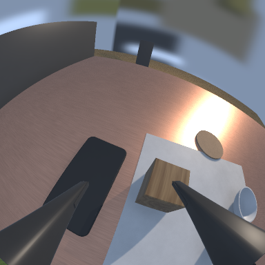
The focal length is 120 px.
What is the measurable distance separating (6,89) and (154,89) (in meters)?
0.531

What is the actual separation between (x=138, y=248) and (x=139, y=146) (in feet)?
0.582

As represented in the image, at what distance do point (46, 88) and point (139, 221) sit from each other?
1.467 ft

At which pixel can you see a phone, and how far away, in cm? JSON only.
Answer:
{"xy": [101, 176], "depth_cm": 17.1}

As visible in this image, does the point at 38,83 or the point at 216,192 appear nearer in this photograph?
the point at 216,192

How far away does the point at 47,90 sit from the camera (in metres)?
0.313

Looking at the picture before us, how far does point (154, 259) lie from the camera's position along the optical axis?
10.0 centimetres

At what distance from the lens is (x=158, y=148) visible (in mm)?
235

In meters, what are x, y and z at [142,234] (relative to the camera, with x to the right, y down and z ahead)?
(0.014, 0.142, 0.126)

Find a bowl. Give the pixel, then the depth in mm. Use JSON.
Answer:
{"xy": [245, 203], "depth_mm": 157}

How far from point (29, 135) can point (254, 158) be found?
2.215 feet

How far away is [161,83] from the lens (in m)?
0.464

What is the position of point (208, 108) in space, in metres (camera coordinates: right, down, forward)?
(0.300, -0.097, 0.413)

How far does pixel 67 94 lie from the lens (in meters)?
0.310

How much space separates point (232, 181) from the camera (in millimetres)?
202

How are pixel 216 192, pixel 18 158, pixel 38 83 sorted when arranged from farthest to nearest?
1. pixel 38 83
2. pixel 216 192
3. pixel 18 158

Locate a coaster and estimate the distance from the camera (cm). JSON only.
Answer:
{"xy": [209, 144], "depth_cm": 26.5}

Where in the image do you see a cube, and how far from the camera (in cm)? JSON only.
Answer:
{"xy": [162, 186], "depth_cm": 12.9}

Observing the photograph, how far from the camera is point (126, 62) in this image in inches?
23.53

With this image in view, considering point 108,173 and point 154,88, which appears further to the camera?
point 154,88

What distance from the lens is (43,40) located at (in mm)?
277
